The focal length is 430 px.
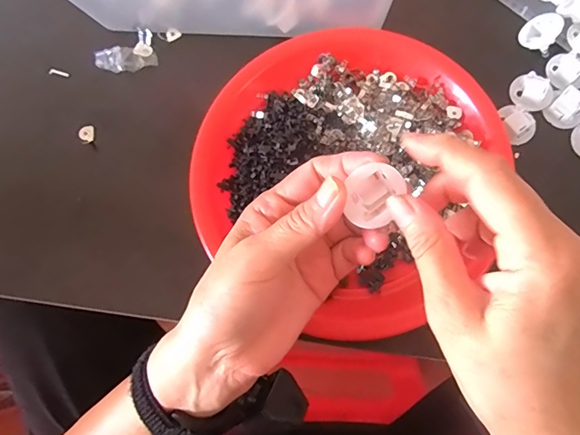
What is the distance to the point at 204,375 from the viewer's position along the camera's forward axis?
23.3 centimetres

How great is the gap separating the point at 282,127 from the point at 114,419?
0.232m

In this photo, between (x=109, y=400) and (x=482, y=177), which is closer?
(x=482, y=177)

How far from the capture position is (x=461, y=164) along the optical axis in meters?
0.174

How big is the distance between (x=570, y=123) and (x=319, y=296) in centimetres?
24.5

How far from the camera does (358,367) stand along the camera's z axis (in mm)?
828

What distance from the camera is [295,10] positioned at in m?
0.354

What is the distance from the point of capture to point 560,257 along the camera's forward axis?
150 mm

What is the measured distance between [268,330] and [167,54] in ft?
0.887

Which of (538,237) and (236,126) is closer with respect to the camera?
(538,237)

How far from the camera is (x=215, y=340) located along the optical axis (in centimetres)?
21.9

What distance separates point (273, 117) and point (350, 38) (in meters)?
0.089

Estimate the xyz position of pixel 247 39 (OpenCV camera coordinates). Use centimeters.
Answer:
(-3.5, -15.1, 36.4)

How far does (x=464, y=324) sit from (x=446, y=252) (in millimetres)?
32

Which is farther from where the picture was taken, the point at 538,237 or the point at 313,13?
the point at 313,13

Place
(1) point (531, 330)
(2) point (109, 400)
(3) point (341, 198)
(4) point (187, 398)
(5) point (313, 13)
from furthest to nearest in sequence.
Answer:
(5) point (313, 13)
(2) point (109, 400)
(4) point (187, 398)
(3) point (341, 198)
(1) point (531, 330)

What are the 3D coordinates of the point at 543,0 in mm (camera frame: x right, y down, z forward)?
(213, -182, 330)

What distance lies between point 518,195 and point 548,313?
46 mm

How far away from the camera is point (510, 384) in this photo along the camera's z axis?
0.159 metres

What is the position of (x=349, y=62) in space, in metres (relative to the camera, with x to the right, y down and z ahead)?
(0.050, -0.127, 0.341)

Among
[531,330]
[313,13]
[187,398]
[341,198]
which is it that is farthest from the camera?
[313,13]

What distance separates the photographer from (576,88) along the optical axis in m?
0.322

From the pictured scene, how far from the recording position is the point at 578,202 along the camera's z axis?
64.3 centimetres
